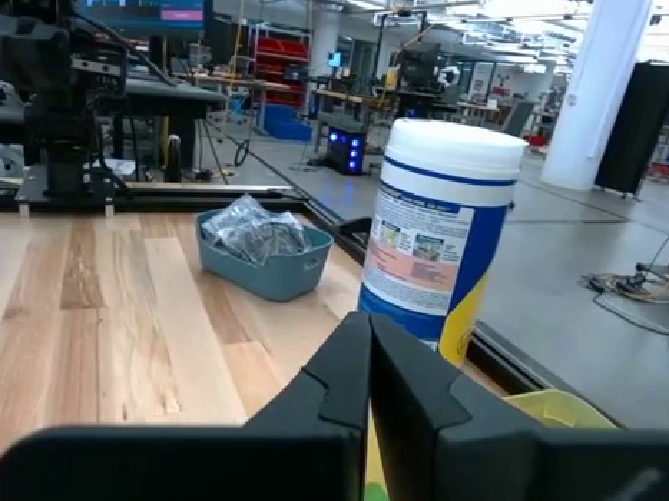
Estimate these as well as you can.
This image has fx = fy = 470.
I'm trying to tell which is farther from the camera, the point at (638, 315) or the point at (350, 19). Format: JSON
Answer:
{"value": "point at (350, 19)"}
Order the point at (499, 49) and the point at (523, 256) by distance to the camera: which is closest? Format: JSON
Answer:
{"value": "point at (523, 256)"}
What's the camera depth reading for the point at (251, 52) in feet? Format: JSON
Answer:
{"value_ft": 16.5}
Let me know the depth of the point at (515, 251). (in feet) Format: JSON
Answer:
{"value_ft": 12.1}
